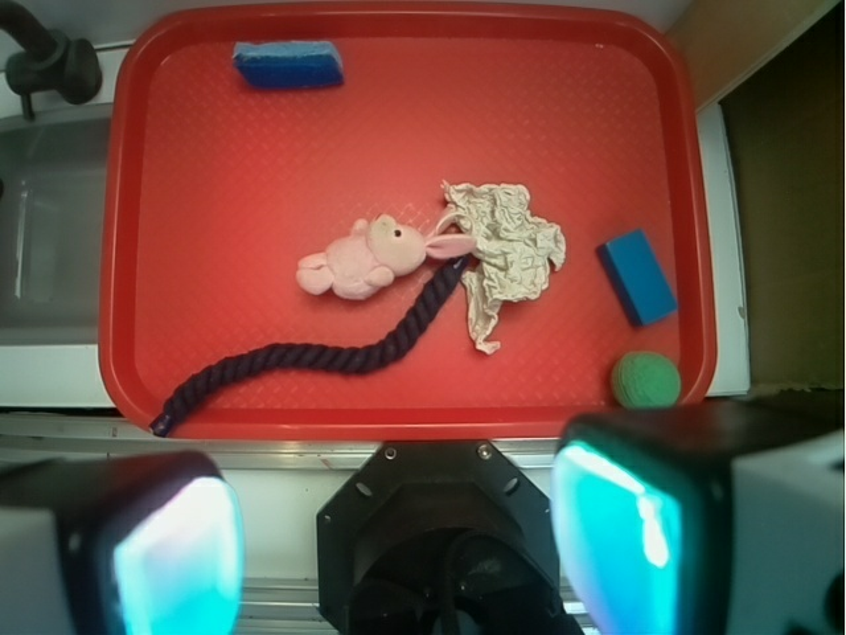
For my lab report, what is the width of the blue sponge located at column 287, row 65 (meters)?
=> I'd put it at 0.030 meters.
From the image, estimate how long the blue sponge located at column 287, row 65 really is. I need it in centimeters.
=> Roughly 7.0 centimeters.
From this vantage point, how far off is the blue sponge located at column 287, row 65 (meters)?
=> The depth is 0.281 meters.
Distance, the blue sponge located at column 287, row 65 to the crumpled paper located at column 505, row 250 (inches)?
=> Estimated: 7.4 inches.
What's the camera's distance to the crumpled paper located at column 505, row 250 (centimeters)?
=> Maybe 26.6 centimeters.
